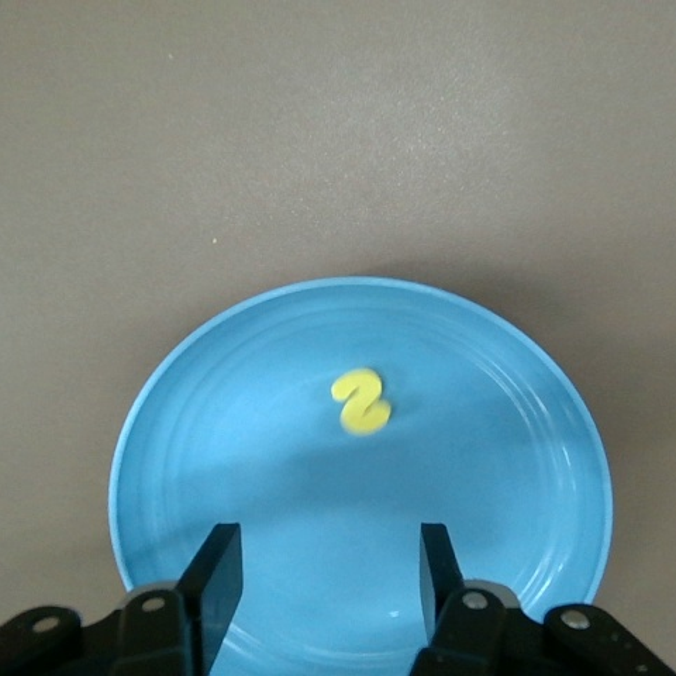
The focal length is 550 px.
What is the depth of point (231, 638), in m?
0.24
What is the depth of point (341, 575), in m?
0.24
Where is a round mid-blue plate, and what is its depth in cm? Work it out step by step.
Pixel: (489, 449)
Endpoints: (111, 476), (609, 476)
Span in pixels = 609 - 111 = 498 px
Actual span: about 19.0 cm
Distance = focal length * actual span / span in pixels = 550 * 19.0 / 498 = 21.0 cm
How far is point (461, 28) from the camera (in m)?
0.20
